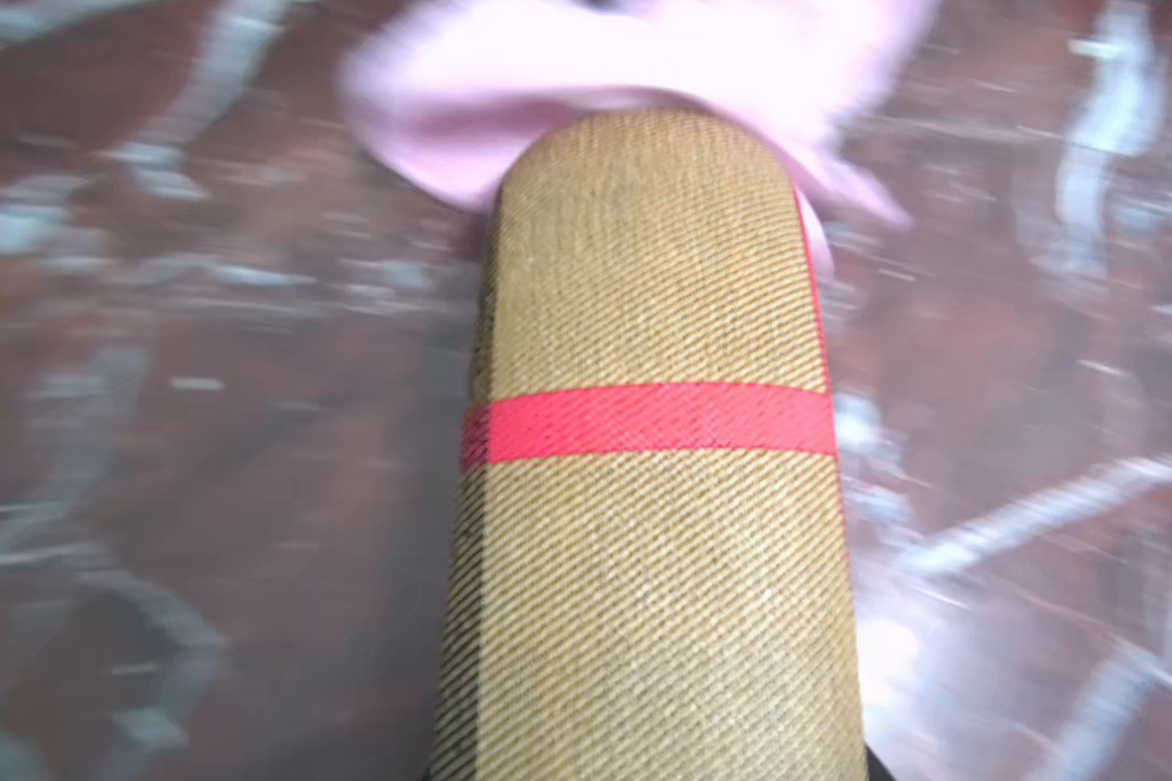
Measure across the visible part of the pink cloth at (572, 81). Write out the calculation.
True size ≈ 14.3 cm
Endpoints: (346, 74), (890, 91)
Size in the image = √((890 - 346)² + (91 - 74)²) = 544 px
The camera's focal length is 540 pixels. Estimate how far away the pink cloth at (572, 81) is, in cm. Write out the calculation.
Depth = focal length · true size / size in the image = 540 · 14.3 / 544 = 14.2 cm
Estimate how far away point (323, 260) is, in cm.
11.8
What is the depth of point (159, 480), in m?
0.103
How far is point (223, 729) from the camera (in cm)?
9.6
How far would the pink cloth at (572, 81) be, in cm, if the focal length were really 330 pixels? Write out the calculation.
Depth = focal length · true size / size in the image = 330 · 14.3 / 544 = 8.7 cm
